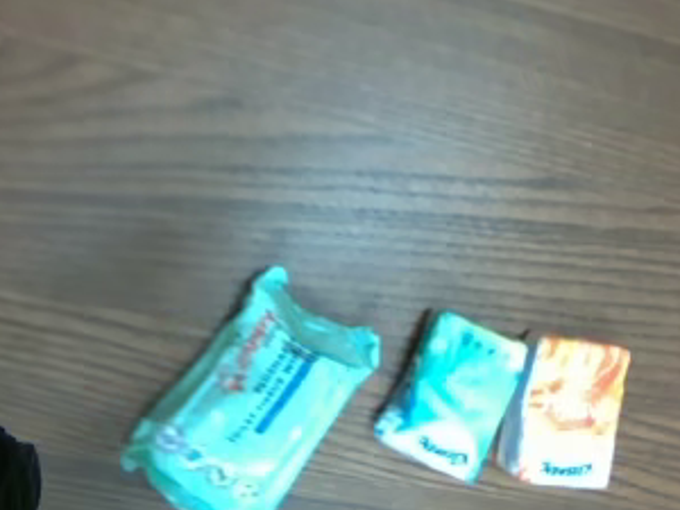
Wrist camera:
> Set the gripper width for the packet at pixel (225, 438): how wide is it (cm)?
7.0 cm.
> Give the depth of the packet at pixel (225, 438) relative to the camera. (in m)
0.347 m.
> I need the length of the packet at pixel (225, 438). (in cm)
11.1 cm.
